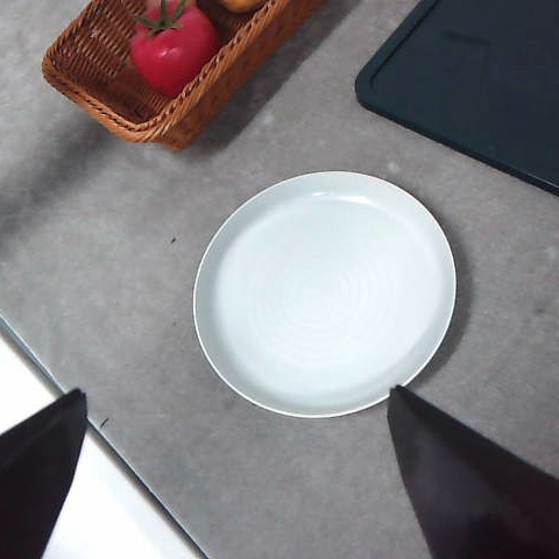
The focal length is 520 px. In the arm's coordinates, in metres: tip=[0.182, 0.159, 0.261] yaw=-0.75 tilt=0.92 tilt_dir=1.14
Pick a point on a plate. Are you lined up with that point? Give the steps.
Plate: pixel (325, 284)
Going straight down, the gripper lands at: (385, 501)
Error right in the picture: about -0.023 m
Error up in the picture: about 0.145 m
Picture right, in the arm's axes = (cos(yaw), sin(yaw)) = (cos(-0.75), sin(-0.75)) = (0.732, -0.682)
Picture up, in the arm's axes = (-sin(yaw), cos(yaw)) = (0.682, 0.732)
Move = error right * picture right + error up * picture up = -0.023 * (0.732, -0.682) + 0.145 * (0.682, 0.732) = (0.082, 0.122) m
Target = tip + move = (0.182, 0.159) + (0.082, 0.122) = (0.264, 0.281) m
Length of the move = sqrt(0.082^2 + 0.122^2) = 0.147 m
Lined up (within 0.02 m)? 0.147 >= 0.02, so no
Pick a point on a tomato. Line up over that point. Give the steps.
Tomato: pixel (175, 40)
Going straight down, the gripper lands at: (385, 501)
Error right in the picture: about -0.119 m
Error up in the picture: about 0.355 m
Picture right, in the arm's axes = (cos(yaw), sin(yaw)) = (cos(-0.75), sin(-0.75)) = (0.732, -0.682)
Picture up, in the arm's axes = (-sin(yaw), cos(yaw)) = (0.682, 0.732)
Move = error right * picture right + error up * picture up = -0.119 * (0.732, -0.682) + 0.355 * (0.682, 0.732) = (0.155, 0.341) m
Target = tip + move = (0.182, 0.159) + (0.155, 0.341) = (0.337, 0.500) m
Length of the move = sqrt(0.155^2 + 0.341^2) = 0.375 m
Lined up to begin with (within 0.02 m)? 0.375 >= 0.02, so no
